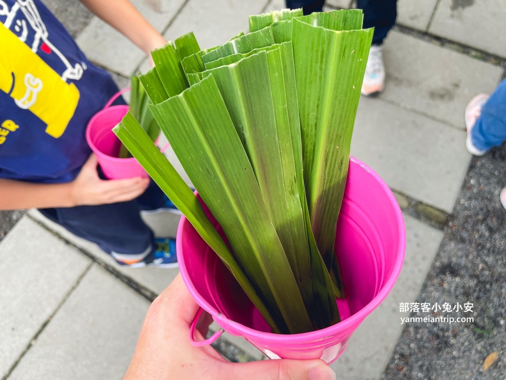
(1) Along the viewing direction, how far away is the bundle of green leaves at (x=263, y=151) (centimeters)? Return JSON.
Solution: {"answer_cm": 22.9}
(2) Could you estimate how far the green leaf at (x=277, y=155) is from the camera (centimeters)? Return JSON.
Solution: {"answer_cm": 23.1}
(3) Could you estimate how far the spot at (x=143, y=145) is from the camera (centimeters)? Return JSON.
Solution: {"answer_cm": 20.8}
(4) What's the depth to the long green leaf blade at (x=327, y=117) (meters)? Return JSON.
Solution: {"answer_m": 0.234}
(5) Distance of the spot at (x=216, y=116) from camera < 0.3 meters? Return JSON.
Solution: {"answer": true}
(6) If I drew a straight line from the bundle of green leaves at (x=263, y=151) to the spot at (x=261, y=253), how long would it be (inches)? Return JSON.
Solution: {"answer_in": 2.2}
